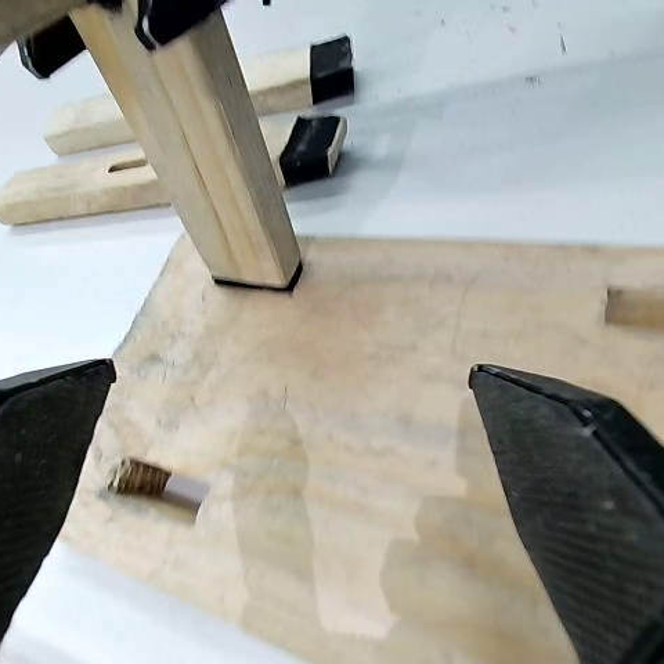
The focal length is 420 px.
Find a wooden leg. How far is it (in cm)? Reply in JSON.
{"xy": [180, 93], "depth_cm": 14.1}
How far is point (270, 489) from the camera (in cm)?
13.9
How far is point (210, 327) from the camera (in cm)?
18.3
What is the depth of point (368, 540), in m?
0.126
